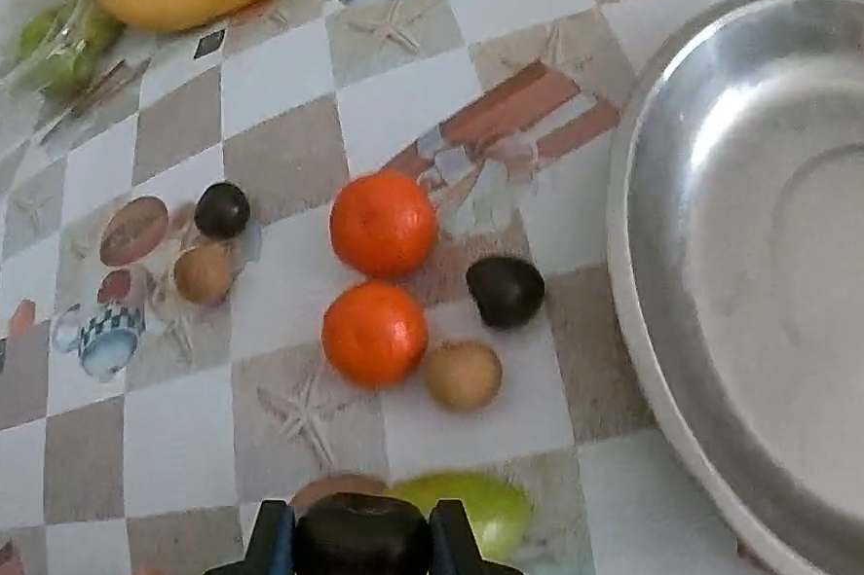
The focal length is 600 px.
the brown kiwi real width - 2.7 cm
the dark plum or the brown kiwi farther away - the brown kiwi
